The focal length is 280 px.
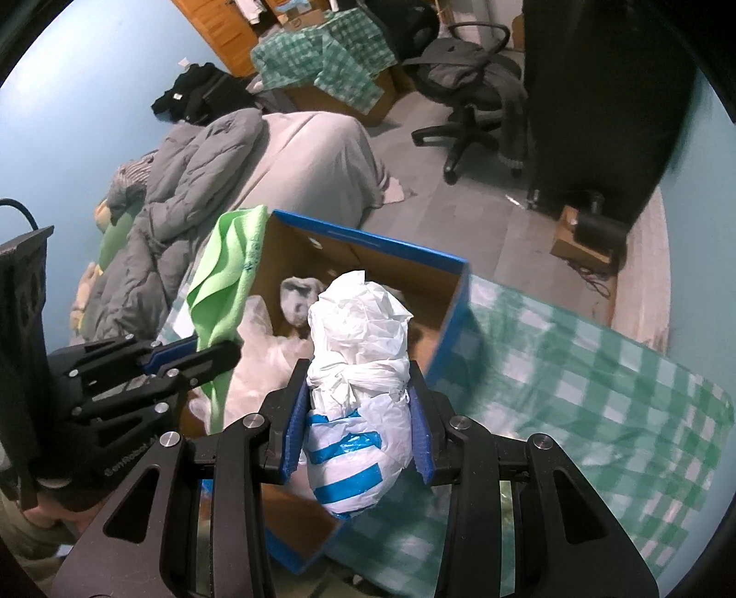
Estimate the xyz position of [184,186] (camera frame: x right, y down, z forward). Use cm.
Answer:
(-63.8, -41.5, 85.9)

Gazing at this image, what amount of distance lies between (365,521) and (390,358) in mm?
264

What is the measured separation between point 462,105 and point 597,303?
87.3 centimetres

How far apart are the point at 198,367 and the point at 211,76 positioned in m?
2.06

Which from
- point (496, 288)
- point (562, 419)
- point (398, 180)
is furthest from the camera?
point (398, 180)

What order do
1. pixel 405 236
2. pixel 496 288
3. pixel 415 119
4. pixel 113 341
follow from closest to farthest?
pixel 113 341, pixel 496 288, pixel 405 236, pixel 415 119

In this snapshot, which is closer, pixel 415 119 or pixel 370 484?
pixel 370 484

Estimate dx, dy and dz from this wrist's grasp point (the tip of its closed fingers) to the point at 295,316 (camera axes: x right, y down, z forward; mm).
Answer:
(-71, -16, 190)

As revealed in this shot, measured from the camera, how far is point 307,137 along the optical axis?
935mm

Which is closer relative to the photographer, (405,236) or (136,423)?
(136,423)

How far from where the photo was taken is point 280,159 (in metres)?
0.93

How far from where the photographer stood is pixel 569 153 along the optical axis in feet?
2.03

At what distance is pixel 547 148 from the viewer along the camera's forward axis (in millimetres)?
663

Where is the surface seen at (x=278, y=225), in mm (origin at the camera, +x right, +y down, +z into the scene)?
(-90, -85, 314)

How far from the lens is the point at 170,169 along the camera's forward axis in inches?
36.26

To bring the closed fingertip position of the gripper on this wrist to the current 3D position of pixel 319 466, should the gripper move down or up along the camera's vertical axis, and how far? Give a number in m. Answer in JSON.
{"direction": "down", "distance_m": 0.019}

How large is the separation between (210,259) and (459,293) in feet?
0.54

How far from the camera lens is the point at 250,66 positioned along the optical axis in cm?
152.3

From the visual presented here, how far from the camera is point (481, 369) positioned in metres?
0.26

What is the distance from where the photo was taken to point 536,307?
0.26 metres

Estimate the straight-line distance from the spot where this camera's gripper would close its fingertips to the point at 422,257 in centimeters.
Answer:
13.0

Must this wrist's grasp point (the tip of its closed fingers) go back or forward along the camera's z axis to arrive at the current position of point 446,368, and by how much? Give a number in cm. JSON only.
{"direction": "forward", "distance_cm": 14.9}

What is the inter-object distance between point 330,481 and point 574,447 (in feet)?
0.90

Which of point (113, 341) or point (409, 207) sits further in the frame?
point (409, 207)

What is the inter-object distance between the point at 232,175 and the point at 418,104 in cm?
128.1

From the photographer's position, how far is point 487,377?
0.26 m

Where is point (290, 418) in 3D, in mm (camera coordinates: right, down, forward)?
(-20, 36, 79)
